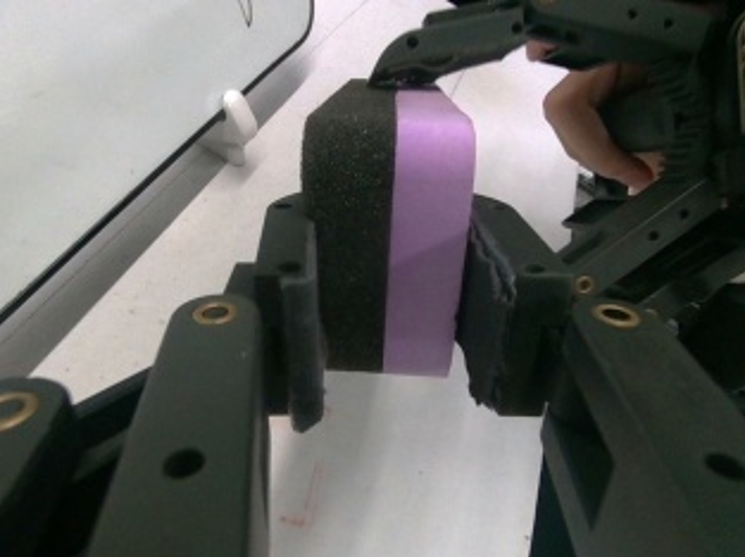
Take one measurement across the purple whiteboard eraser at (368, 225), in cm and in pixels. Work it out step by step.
True size ≈ 3.0 cm
Edges: (314, 222), (468, 233)
Size in pixels = sqrt((468 - 314)^2 + (233 - 222)^2) = 154 px
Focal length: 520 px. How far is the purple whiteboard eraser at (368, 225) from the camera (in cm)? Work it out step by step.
Distance from the camera = focal length * true size / size in pixels = 520 * 3.0 / 154 = 10.1 cm
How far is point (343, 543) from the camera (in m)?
0.17
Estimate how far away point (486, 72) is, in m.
0.41
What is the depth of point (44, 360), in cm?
17.2
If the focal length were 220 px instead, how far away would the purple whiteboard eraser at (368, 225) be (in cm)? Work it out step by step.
Distance from the camera = focal length * true size / size in pixels = 220 * 3.0 / 154 = 4.3 cm
